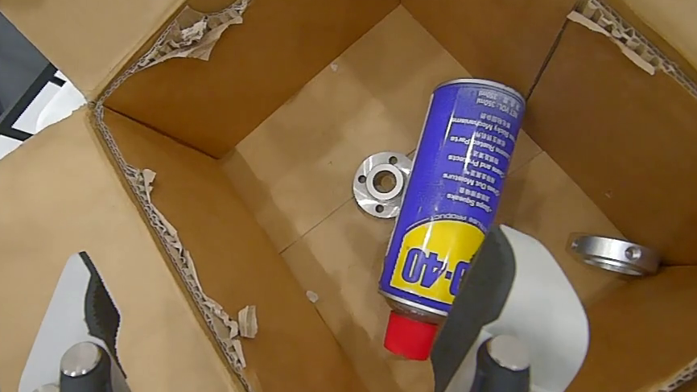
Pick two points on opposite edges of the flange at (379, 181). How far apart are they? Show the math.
Physical size ~ 5.6 cm
Edge pixels: (370, 215), (388, 151)
Apparent size = sqrt((388 - 370)**2 + (215 - 151)**2) = 66 px
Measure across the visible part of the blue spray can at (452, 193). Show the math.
Physical size ~ 19.8 cm
Edge pixels: (405, 357), (486, 80)
Apparent size = sqrt((486 - 405)**2 + (357 - 80)**2) = 289 px
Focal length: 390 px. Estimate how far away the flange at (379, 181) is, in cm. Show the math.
Depth = focal length * physical size / apparent size = 390 * 5.6 / 66 = 33.1 cm
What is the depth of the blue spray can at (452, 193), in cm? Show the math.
Depth = focal length * physical size / apparent size = 390 * 19.8 / 289 = 26.7 cm
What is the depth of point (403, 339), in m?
0.272
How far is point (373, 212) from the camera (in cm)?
33.1
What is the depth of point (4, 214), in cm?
23.7
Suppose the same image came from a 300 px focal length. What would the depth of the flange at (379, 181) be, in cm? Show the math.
Depth = focal length * physical size / apparent size = 300 * 5.6 / 66 = 25.5 cm
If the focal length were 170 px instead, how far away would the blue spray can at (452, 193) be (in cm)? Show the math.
Depth = focal length * physical size / apparent size = 170 * 19.8 / 289 = 11.6 cm
